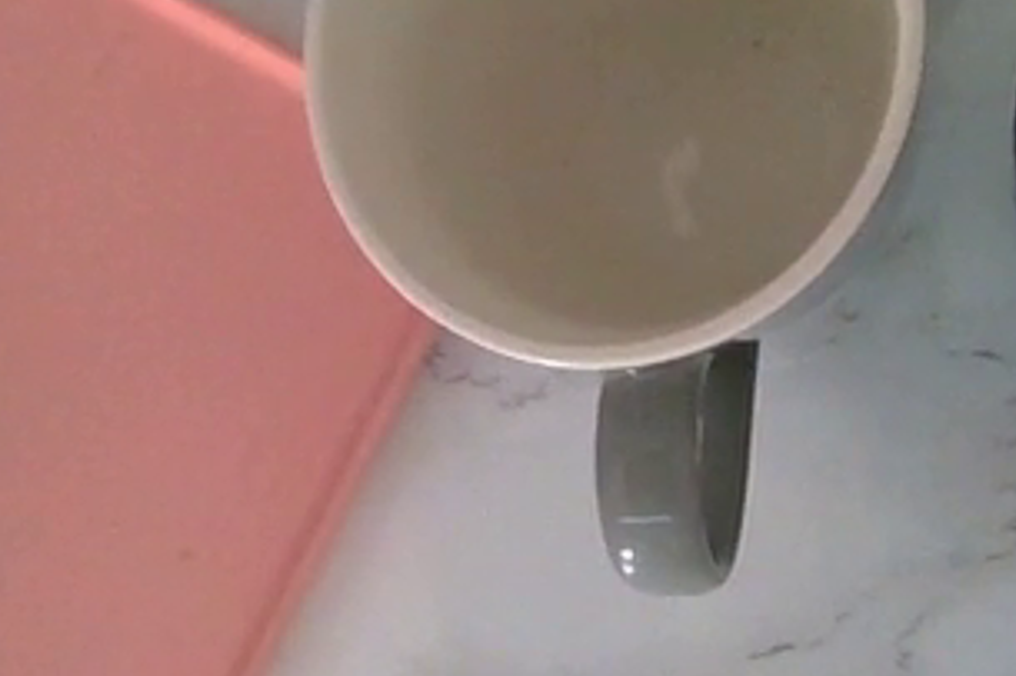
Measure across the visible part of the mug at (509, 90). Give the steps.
Real size ≈ 7.8 cm
Opposite edges: (307, 8), (856, 232)
Size in the image = √((856 - 307)² + (232 - 8)²) = 593 px
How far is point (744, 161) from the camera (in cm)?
25.2
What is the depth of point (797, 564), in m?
0.257
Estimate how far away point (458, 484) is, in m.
0.280
